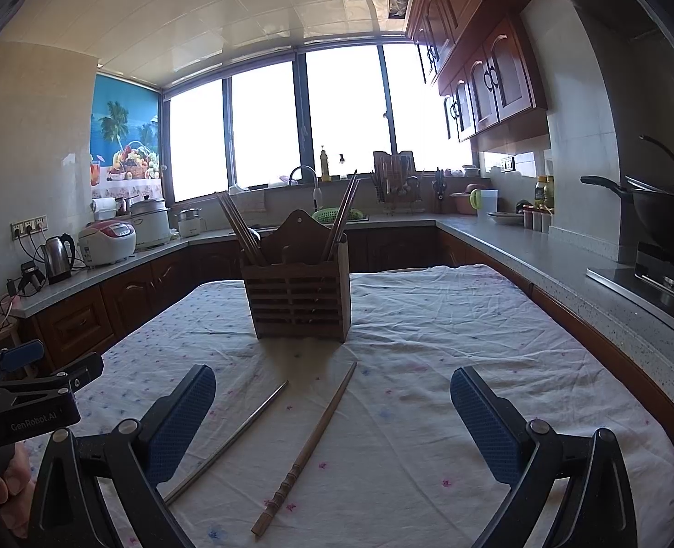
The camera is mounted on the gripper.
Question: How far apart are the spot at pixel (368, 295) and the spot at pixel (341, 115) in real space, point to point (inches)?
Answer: 73.6 inches

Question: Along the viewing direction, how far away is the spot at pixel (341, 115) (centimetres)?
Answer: 193.6 centimetres

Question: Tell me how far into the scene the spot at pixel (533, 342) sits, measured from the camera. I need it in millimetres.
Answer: 316 millimetres

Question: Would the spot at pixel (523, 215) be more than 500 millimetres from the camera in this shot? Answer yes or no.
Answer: Yes

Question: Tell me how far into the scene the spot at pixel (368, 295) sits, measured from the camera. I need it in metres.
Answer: 0.556 metres

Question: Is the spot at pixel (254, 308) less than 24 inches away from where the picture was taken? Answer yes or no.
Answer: Yes

